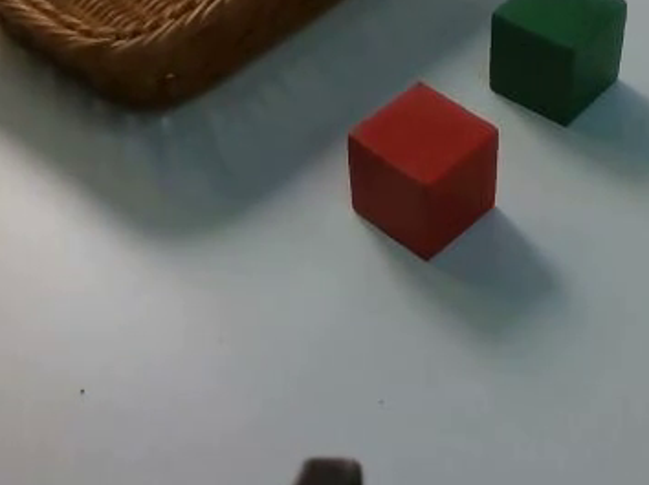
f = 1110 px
Prompt: Report the depth value at the spot at pixel column 41, row 127.
Response: ~58.4 cm

Prompt: quick check: the spot at pixel column 321, row 255 or the spot at pixel column 327, row 83 closer to cam?
Response: the spot at pixel column 321, row 255

Prompt: Report the point-to-point distance between the spot at pixel column 107, row 365 and the spot at pixel column 391, row 156.
Response: ~15.0 cm

Prompt: Looking at this photo, what's the depth of the spot at pixel column 107, row 365?
Response: ~48.2 cm

Prompt: How far into the scene is the spot at pixel column 294, row 218, counting from the camera?
Response: ~53.1 cm

Prompt: The spot at pixel column 241, row 478 is how far from the camera?
Response: ~44.1 cm

Prompt: What's the straight distance from the spot at pixel column 241, row 478 over to the spot at pixel column 294, row 218?
Response: ~13.9 cm

Prompt: distance from the spot at pixel column 321, row 255 to the spot at pixel column 327, row 83?
Response: ~12.1 cm

